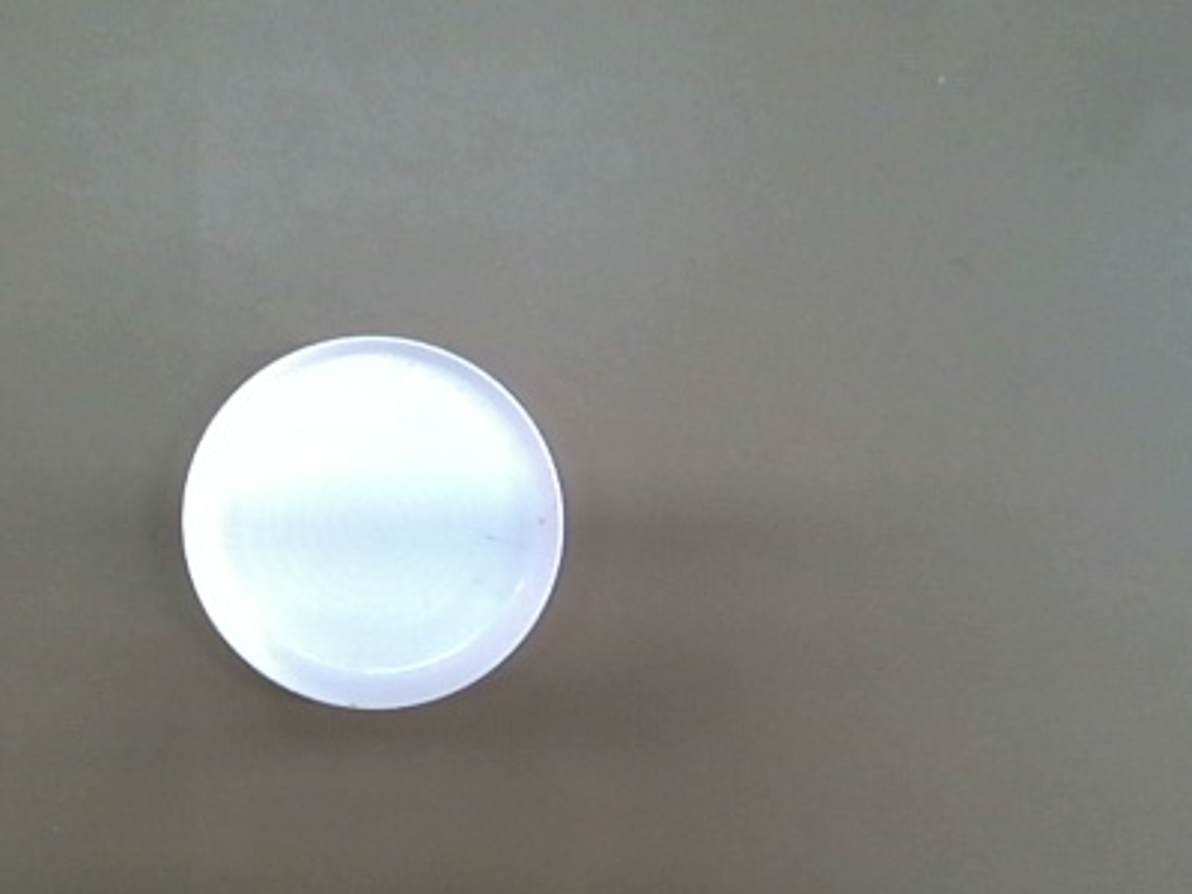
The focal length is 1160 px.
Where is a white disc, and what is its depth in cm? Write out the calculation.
Pixel: (373, 499)
Endpoints: (183, 522), (561, 522)
Apparent size = 561 − 183 = 378 px
Physical size ≈ 18.5 cm
Depth = focal length × physical size ÷ apparent size = 1160 × 18.5 ÷ 378 = 56.8 cm
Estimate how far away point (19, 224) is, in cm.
54.1
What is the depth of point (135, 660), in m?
0.592
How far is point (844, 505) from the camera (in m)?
0.585
